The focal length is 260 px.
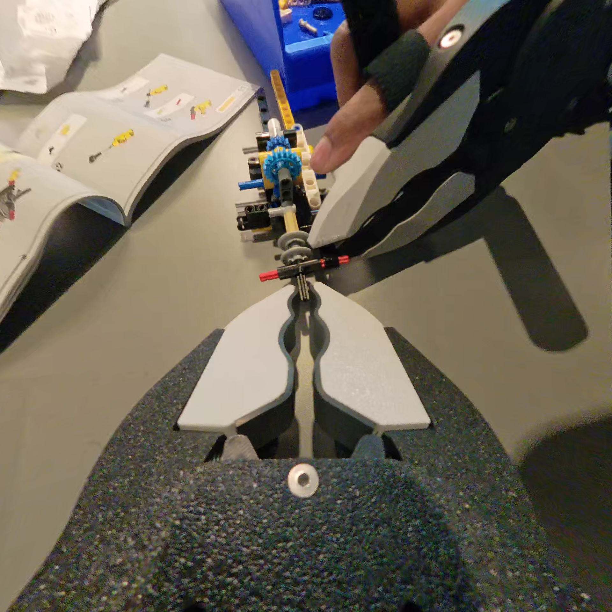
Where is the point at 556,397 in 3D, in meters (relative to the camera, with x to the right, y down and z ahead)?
(0.143, 0.052, 0.147)

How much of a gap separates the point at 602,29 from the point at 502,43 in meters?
0.049

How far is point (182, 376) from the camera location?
0.076 meters

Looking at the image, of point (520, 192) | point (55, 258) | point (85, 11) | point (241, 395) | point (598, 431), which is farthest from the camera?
point (85, 11)

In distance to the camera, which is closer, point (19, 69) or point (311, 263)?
point (311, 263)

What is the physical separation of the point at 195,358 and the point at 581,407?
204 millimetres

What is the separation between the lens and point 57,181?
166mm

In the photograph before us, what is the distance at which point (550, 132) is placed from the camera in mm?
133

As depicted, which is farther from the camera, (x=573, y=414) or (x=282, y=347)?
(x=573, y=414)

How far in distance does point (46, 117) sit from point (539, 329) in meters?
0.406

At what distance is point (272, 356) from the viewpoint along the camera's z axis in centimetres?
8.3

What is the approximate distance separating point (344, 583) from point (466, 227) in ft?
0.709

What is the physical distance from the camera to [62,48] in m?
0.262

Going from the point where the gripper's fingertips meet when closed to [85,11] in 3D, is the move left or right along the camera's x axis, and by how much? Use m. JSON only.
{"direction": "left", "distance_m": 0.237}

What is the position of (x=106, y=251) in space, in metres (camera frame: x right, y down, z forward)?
(-0.145, -0.040, 0.187)

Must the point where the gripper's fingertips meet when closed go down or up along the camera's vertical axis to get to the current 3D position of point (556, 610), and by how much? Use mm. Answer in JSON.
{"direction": "down", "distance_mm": 53}

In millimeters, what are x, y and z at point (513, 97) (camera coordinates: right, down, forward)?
(87, -88, 108)

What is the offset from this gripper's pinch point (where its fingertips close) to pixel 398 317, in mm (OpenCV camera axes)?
(61, 17, 22)

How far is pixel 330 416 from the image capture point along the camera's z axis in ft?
0.231

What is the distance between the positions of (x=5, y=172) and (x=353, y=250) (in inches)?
8.85

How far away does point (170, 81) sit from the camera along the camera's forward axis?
25.9 cm

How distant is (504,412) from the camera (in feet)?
0.473

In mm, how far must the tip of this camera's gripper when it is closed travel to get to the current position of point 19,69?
374

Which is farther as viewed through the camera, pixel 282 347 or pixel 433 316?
pixel 433 316

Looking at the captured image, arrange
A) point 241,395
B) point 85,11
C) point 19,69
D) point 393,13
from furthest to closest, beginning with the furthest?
1. point 85,11
2. point 19,69
3. point 393,13
4. point 241,395

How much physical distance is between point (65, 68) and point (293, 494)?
42.5 centimetres

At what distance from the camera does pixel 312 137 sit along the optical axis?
0.231m
